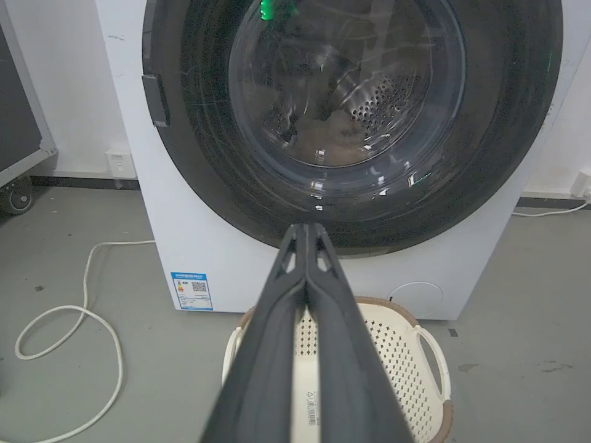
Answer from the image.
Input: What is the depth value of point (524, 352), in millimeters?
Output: 592 mm from the camera.
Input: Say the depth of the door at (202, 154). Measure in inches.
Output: That's 16.4 in.
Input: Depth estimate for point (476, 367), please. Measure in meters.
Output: Roughly 0.570 m from the viewpoint.
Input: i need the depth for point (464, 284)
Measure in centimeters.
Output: Roughly 56.5 cm from the viewpoint.
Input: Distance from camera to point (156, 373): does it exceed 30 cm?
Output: yes
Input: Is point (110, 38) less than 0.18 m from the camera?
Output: no
